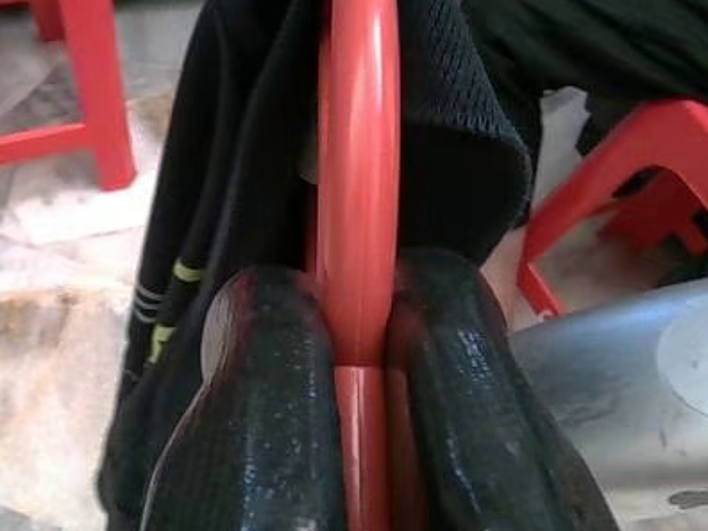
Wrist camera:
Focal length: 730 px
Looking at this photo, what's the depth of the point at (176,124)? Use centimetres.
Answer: 17 centimetres.
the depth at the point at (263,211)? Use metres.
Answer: 0.13 metres.
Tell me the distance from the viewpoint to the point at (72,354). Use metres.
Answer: 0.90 metres.
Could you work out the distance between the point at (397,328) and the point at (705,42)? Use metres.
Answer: 0.83 metres.
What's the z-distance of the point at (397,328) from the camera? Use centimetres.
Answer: 8 centimetres.
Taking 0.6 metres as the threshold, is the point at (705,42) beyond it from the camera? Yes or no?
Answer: Yes.
